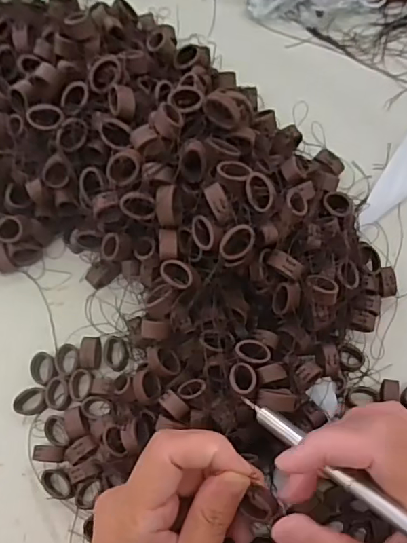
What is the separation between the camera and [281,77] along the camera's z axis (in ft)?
1.291

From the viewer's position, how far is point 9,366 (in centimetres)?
34.3

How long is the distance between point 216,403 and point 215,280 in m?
0.071

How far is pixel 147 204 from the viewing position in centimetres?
30.4

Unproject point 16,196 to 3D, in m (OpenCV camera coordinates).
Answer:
(-0.111, -0.037, 0.353)

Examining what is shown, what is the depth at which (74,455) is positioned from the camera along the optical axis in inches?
11.85

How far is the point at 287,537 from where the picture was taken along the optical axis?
0.629 ft

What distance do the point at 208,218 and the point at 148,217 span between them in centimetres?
3.5

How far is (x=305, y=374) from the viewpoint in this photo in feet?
0.939

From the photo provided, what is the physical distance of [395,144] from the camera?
14.18 inches

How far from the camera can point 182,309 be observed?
0.966 feet

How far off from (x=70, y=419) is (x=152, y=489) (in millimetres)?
123

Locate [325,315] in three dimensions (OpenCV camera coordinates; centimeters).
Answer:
(7.3, 2.8, 29.3)

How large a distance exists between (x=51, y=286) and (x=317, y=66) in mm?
239

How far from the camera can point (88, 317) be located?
349mm

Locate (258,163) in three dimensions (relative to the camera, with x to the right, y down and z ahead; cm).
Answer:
(3.5, -5.7, 32.4)

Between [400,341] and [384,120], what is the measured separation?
0.153 meters
